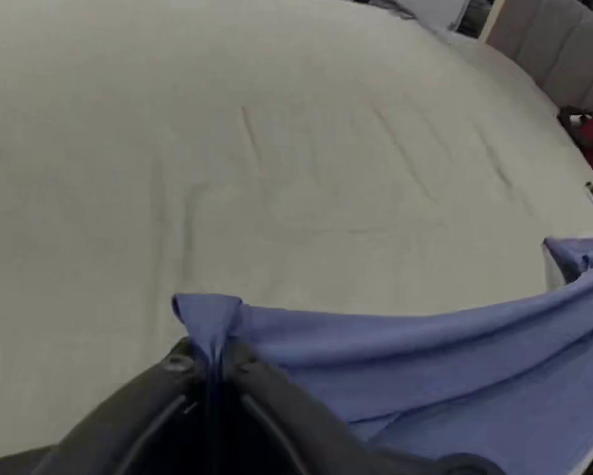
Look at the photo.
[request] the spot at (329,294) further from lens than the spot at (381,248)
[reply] Nope.
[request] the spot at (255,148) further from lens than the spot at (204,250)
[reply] Yep.
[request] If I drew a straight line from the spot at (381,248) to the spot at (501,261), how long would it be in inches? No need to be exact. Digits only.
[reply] 7
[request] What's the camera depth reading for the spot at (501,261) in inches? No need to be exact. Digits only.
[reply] 15
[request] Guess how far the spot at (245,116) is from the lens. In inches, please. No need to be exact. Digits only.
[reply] 15
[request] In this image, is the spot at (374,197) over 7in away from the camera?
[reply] Yep.
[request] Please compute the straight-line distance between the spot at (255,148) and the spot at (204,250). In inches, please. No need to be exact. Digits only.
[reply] 6
